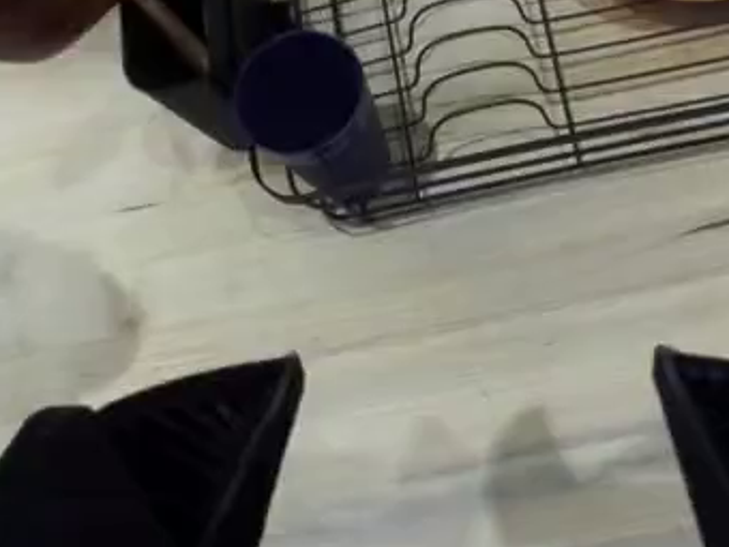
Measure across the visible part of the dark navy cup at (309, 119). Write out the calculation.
True span ≈ 10.2 cm
Endpoints: (280, 35), (337, 199)
Span in the image = √((337 - 280)² + (199 - 35)²) = 174 px
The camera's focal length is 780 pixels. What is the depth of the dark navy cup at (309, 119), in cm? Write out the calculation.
Distance from the camera = focal length · true span / span in the image = 780 · 10.2 / 174 = 45.7 cm
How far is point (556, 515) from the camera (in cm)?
48.1
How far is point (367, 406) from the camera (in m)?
0.51
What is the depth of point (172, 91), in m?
0.44
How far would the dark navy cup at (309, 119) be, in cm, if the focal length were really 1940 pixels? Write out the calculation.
Distance from the camera = focal length · true span / span in the image = 1940 · 10.2 / 174 = 113.7 cm
